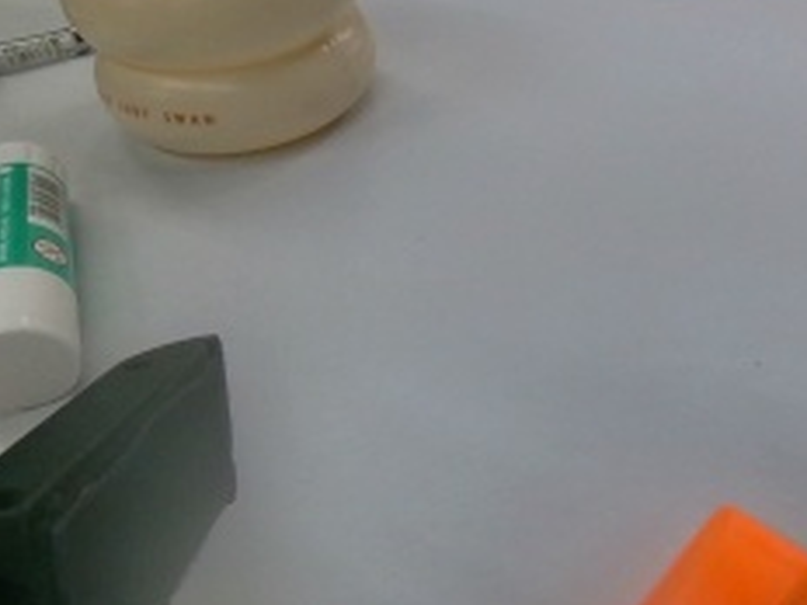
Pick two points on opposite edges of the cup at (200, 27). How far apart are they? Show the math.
True size ≈ 9.7 cm
Opposite edges: (71, 27), (366, 27)
Size in pixels = 366 − 71 = 295 px
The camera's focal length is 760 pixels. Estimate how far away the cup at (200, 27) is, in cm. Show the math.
Depth = focal length × true size / size in pixels = 760 × 9.7 / 295 = 25.0 cm
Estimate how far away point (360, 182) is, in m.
0.26
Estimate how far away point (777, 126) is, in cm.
27.1
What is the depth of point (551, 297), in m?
0.21
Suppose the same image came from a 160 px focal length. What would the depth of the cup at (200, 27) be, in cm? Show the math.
Depth = focal length × true size / size in pixels = 160 × 9.7 / 295 = 5.3 cm
